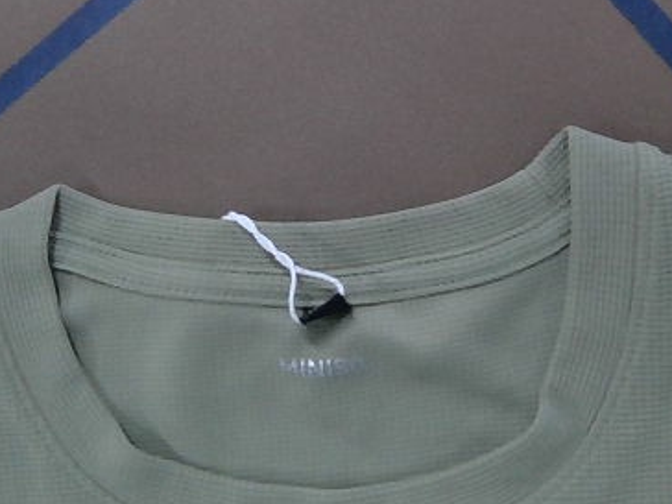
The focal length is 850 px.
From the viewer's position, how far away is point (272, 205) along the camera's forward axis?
0.878 ft

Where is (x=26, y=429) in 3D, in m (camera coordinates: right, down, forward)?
(-0.097, 0.055, 0.269)

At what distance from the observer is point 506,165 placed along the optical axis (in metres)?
0.263

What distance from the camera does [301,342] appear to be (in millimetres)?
262

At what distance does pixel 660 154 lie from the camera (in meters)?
0.255

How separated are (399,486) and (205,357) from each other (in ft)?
0.230

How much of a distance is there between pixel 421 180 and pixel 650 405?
0.094 meters

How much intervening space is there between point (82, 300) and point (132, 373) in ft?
0.093

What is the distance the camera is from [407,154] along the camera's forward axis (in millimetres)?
265

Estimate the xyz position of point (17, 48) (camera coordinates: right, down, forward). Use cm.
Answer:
(-10.4, -6.6, 27.2)

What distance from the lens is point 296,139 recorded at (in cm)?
26.7

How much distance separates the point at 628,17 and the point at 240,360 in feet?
0.520

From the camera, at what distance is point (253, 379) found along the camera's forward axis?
0.864ft

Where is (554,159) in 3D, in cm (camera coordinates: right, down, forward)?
(6.6, -2.8, 26.1)

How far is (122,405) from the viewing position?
0.267 metres

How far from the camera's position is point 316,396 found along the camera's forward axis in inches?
10.37

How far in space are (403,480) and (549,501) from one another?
0.043m

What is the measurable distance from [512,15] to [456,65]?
0.023 metres
